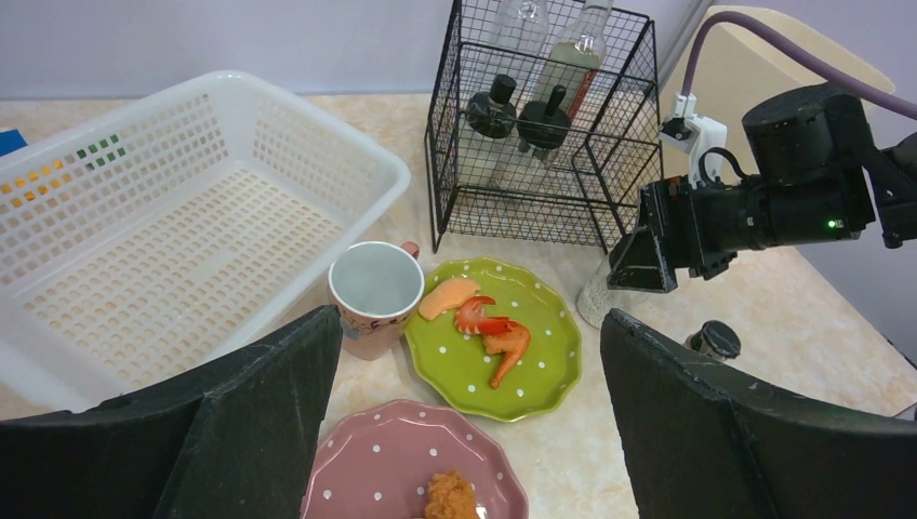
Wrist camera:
Which side of the black cap at 543,124, right or left from the camera's view, can a gripper come in from sideways with no risk of bumping the mug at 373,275? -> right
If someone wants to set a spoon beside the mug on the side opposite the gripper, which side, right or left, in the camera's view should they use? -> left
